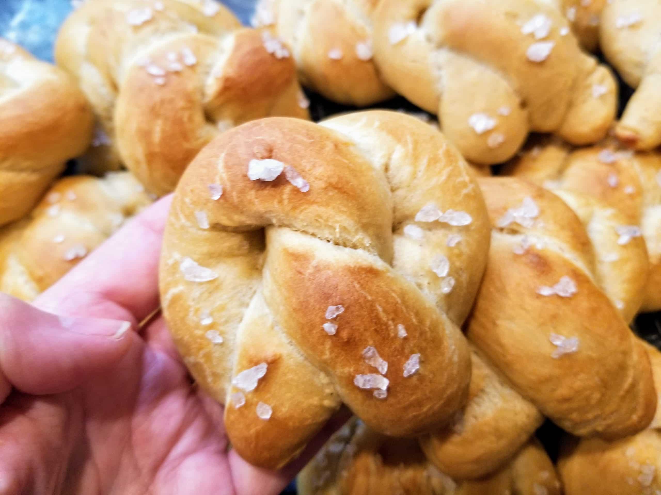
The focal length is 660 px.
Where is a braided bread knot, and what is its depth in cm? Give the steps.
Location: (324, 278)
Edge pixels: (264, 462), (380, 111)
Span in pixels = sqrt((380 - 264)**2 + (462 - 111)**2) = 370 px
Physical span ~ 9.3 cm
Depth = focal length * physical span / span in pixels = 660 * 9.3 / 370 = 16.6 cm
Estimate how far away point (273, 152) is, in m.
0.163
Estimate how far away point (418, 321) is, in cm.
16.0
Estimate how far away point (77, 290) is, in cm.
20.6
